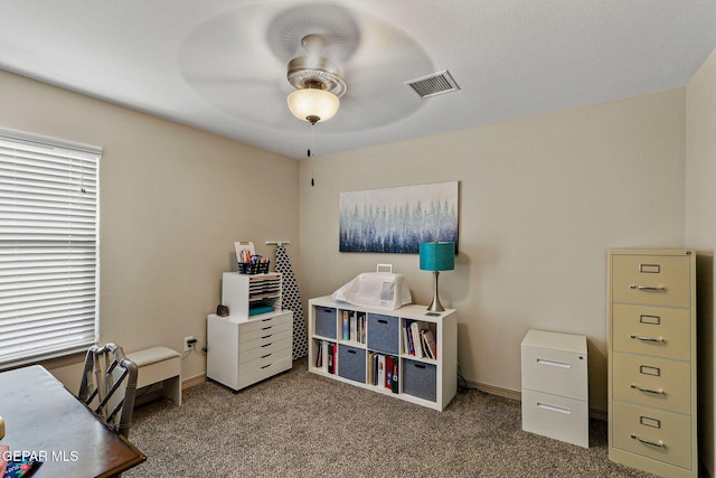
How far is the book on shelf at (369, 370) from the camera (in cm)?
309.6
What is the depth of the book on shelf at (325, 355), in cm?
341.4
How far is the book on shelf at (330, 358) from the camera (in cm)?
337.1
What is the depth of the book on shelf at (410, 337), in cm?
290.4
